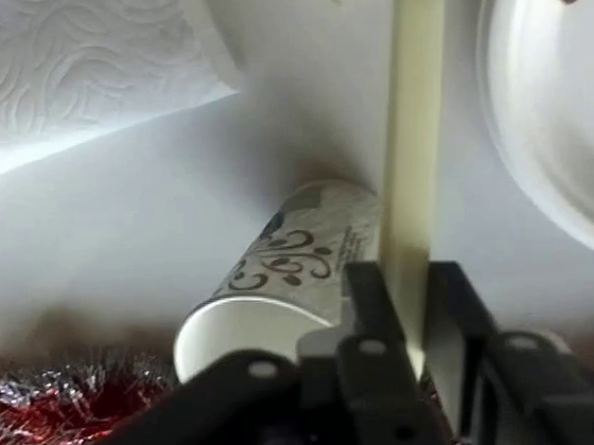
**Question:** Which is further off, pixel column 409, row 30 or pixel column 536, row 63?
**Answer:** pixel column 536, row 63

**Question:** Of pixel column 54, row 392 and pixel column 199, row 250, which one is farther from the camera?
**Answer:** pixel column 54, row 392

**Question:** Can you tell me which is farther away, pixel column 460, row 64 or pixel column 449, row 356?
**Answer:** pixel column 460, row 64

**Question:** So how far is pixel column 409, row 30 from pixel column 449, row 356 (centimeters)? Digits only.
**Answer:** 6.4

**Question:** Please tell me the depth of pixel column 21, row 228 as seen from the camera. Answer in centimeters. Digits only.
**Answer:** 47.7

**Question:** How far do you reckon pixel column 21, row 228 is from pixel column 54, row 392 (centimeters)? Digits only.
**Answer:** 12.5

